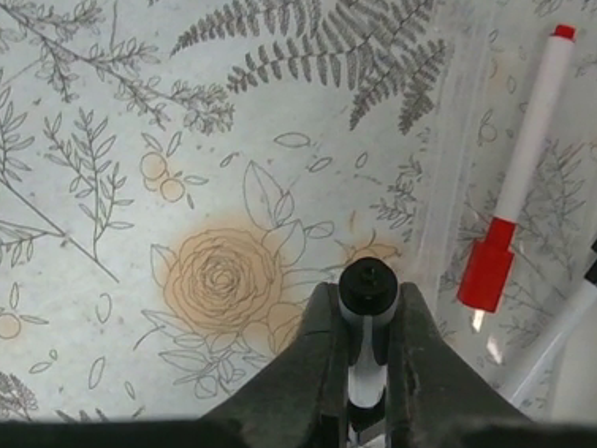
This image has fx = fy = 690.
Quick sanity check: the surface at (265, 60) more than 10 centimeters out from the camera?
yes
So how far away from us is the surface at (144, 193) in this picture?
24.9 centimeters
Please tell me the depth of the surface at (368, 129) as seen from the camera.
24.9 centimeters
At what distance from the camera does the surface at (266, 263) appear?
25.6 centimeters
